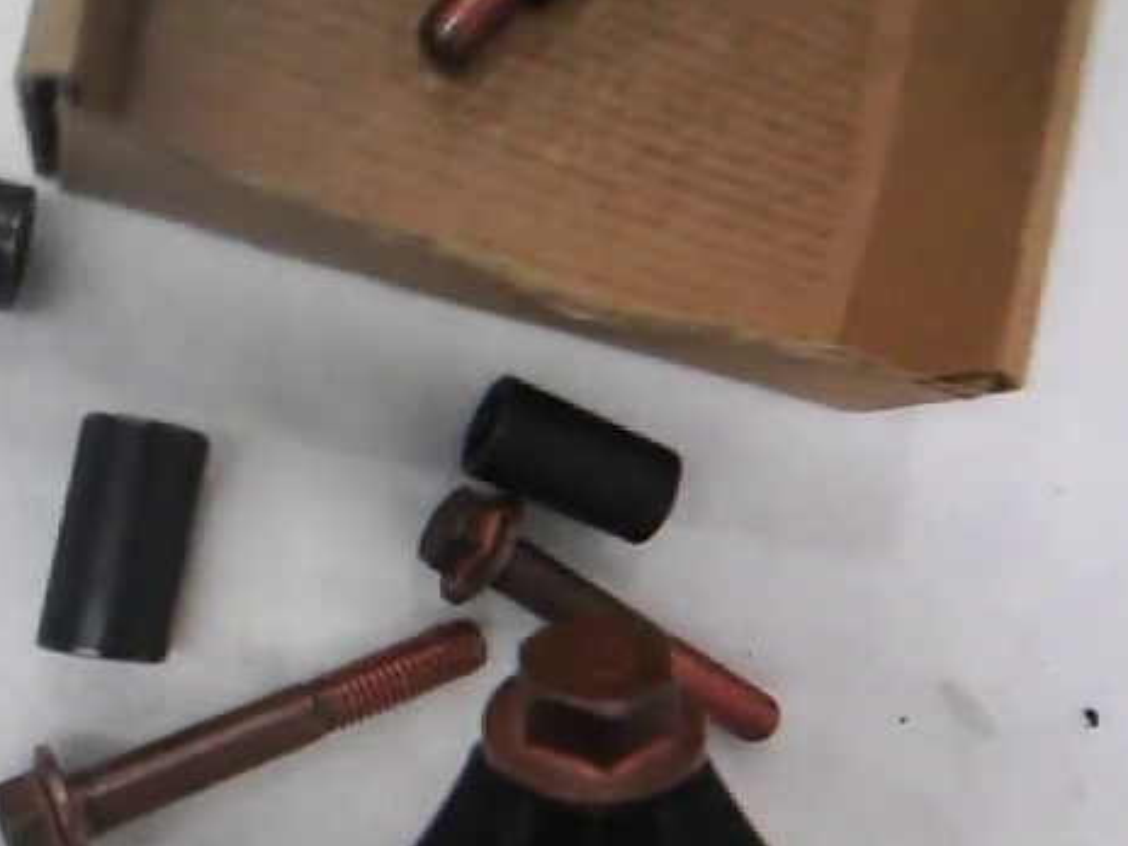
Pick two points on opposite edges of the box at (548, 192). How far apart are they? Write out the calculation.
Physical size ≈ 15.3 cm
Edge pixels: (79, 192), (1058, 192)
Size in pixels = 1058 - 79 = 979 px
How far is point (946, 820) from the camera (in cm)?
23.8
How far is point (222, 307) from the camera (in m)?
0.188
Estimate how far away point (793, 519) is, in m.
0.226
